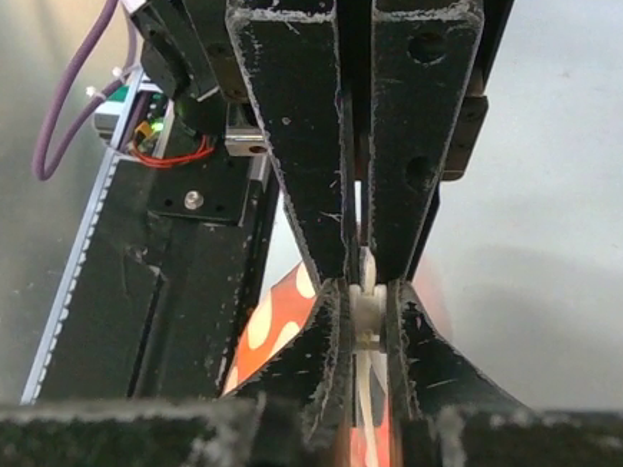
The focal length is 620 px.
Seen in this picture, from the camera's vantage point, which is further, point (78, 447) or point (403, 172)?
point (403, 172)

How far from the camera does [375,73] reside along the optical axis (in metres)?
0.124

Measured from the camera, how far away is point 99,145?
0.519 meters

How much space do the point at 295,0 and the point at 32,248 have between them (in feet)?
1.367

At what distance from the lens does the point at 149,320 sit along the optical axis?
44.9 cm

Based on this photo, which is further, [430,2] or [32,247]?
[32,247]

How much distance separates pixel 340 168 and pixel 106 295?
354 mm

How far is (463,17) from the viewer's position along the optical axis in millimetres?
113

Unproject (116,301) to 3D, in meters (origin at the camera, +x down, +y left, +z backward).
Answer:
(0.048, 0.137, -0.454)

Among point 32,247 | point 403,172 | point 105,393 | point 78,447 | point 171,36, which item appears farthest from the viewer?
point 32,247

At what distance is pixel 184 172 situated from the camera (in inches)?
19.50

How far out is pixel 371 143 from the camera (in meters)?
0.138

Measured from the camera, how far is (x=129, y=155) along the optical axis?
0.513m

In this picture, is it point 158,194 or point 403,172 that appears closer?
point 403,172

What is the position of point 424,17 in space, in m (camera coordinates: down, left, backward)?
(-0.041, -0.021, -0.113)

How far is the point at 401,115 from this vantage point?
13.2 cm

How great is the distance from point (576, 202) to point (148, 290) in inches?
13.32

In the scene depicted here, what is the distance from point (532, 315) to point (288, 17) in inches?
14.92

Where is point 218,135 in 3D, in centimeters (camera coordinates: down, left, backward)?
(-7.8, 7.2, -49.7)

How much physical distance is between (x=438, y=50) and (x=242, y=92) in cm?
5.9

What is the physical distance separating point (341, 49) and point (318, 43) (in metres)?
0.013

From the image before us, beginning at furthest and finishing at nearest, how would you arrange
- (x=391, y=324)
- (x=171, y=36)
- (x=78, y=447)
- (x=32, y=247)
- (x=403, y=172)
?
(x=32, y=247) > (x=171, y=36) > (x=403, y=172) > (x=391, y=324) > (x=78, y=447)

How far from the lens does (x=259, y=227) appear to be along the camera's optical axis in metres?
0.485
